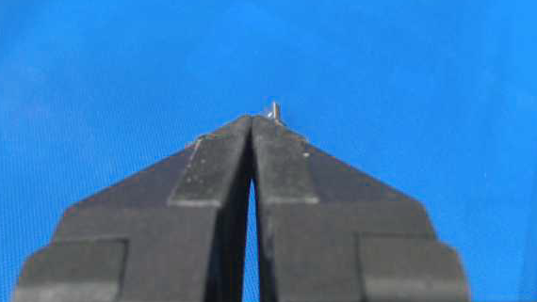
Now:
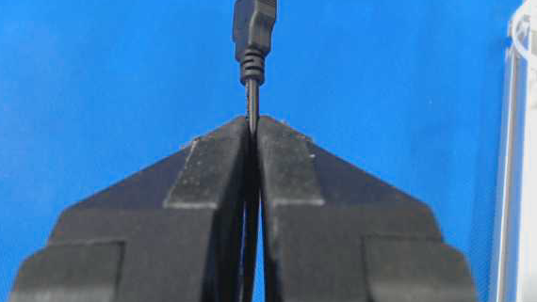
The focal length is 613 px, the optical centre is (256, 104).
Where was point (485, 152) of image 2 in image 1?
[532, 233]
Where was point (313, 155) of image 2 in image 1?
on the gripper
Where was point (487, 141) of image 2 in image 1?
[535, 223]
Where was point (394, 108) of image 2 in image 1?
[449, 172]
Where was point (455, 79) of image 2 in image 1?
[508, 161]
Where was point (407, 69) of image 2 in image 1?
[464, 141]
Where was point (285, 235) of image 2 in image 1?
on the gripper
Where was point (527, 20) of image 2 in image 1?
out of view
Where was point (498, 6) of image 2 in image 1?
out of view
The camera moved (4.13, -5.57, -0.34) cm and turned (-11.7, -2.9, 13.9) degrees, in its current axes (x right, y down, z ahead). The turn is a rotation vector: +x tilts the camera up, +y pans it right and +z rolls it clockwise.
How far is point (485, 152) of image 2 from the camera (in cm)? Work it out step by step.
Match in image 1: (532, 233)
Lens distortion: small
Without the rotation = (532, 233) rotated by (11.7, 2.9, -13.9) degrees = (575, 34)
Shift in y = 34 - 152 = -118 px
Pixels from centre = 34 - 104 = -70 px
Depth = (focal length × move down - pixels from centre × move ahead) / shift = (613 × (-5.57) - (-70) × (-0.34)) / (-118) = (-3414.41 - 23.8) / (-118) = -3438.21 / (-118) = 29.1 cm
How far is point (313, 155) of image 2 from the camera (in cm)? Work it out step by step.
Match in image 1: it moves with the camera, so can't triangulate
Estimated depth ≈ 11.3 cm
